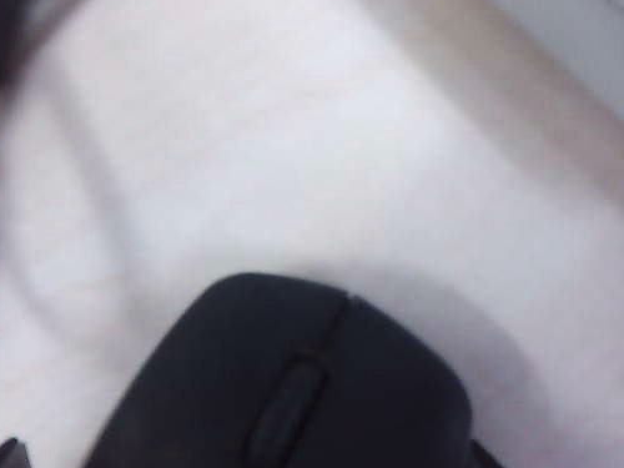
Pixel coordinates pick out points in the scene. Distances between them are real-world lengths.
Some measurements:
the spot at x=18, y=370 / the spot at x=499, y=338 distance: 109 mm.
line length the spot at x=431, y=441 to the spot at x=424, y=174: 57 mm.
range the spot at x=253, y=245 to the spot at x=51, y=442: 64 mm.
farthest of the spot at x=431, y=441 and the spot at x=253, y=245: The spot at x=253, y=245.
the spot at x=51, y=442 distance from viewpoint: 129 mm.
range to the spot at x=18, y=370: 134 mm.
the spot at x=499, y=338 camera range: 114 mm.
